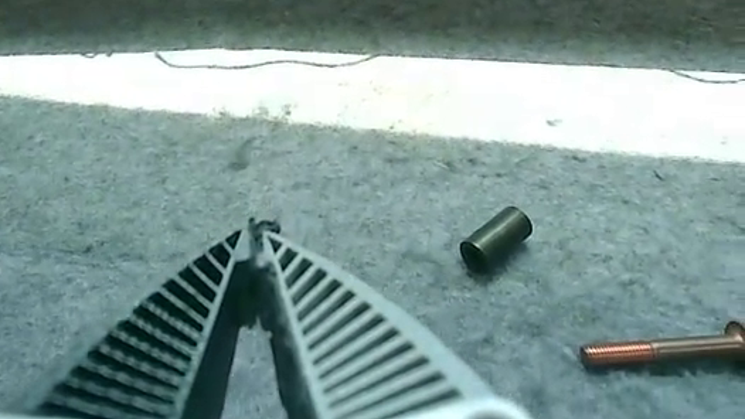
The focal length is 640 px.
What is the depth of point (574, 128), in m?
0.379
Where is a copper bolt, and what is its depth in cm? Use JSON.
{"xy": [663, 348], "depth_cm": 27.2}
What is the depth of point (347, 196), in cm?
34.6
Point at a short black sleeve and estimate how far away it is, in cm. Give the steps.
Location: (497, 239)
Edges: (466, 263), (526, 215)
Apparent span = sqrt((526 - 466)**2 + (263 - 215)**2) = 77 px
Actual span ~ 3.7 cm
Distance from the camera = focal length * actual span / apparent span = 640 * 3.7 / 77 = 30.8 cm
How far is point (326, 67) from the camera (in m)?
0.427
